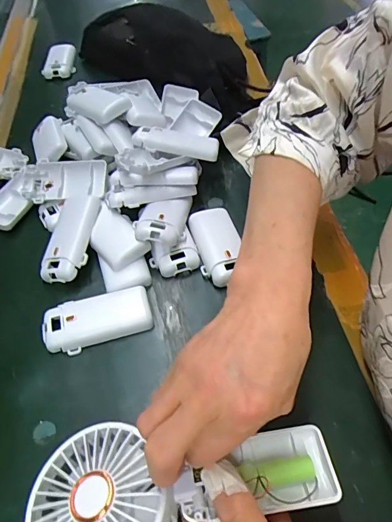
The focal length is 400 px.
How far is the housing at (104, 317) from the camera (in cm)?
34.9
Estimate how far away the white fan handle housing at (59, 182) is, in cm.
42.7
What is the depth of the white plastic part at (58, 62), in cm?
65.6
